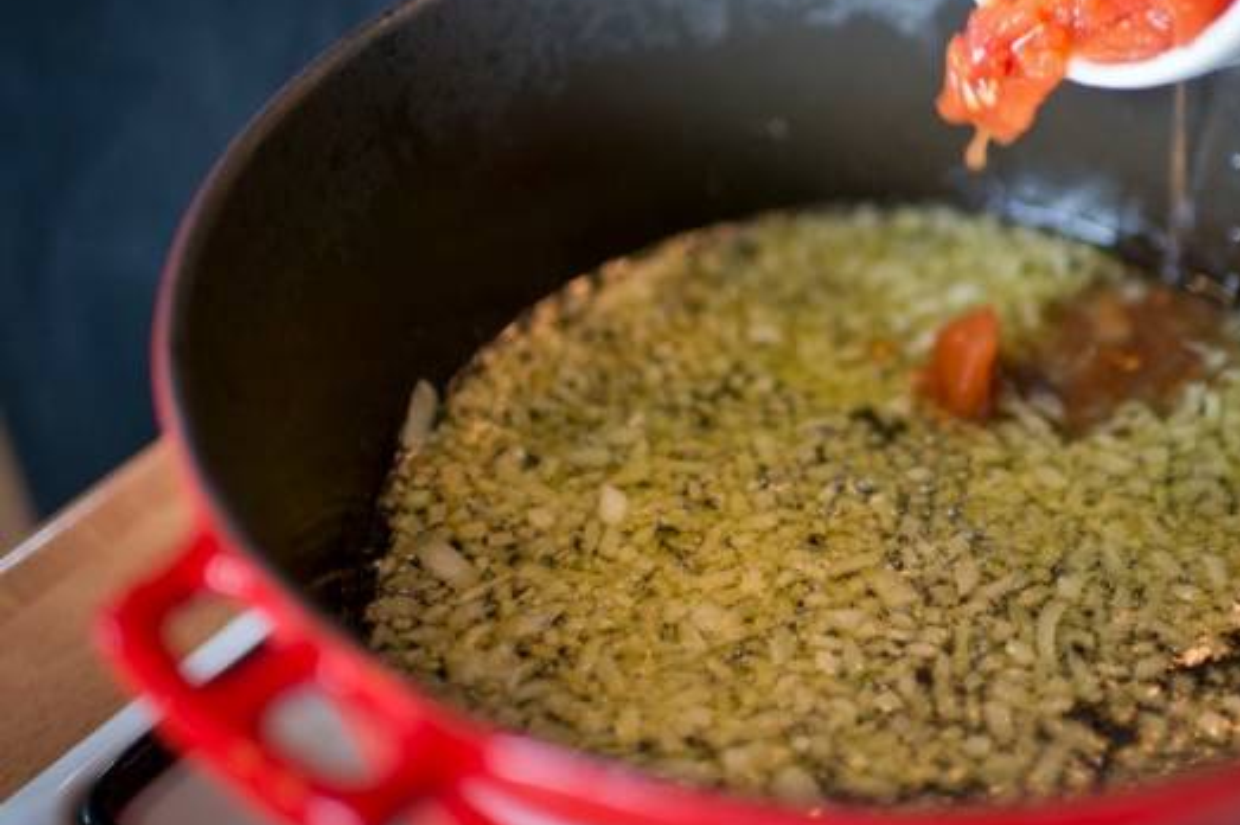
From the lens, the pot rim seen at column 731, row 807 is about 0.435 meters away.
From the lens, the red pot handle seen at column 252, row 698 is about 0.475 meters away.
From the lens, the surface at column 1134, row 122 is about 0.715 meters away.
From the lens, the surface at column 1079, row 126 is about 0.726 meters away.
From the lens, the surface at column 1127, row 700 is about 0.589 meters away.
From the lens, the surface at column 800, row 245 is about 0.749 meters away.
